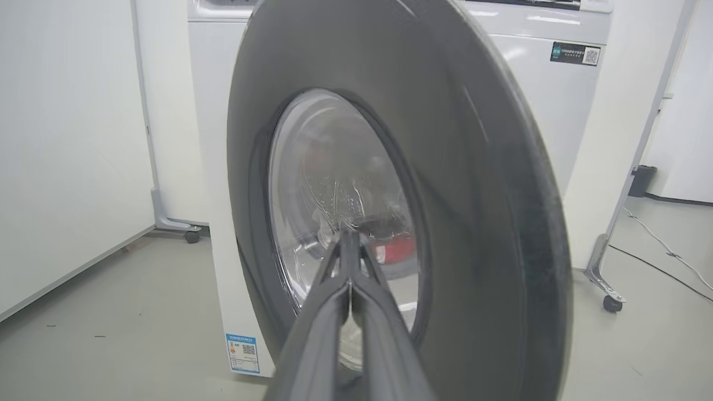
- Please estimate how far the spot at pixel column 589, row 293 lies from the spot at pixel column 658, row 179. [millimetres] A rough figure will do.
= 2528
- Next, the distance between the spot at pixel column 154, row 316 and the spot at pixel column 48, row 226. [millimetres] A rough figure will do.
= 413
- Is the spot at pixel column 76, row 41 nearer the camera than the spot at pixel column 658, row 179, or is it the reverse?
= spot at pixel column 76, row 41
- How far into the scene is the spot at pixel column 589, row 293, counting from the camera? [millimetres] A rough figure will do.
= 1084
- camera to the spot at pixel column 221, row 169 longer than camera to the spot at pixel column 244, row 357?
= no
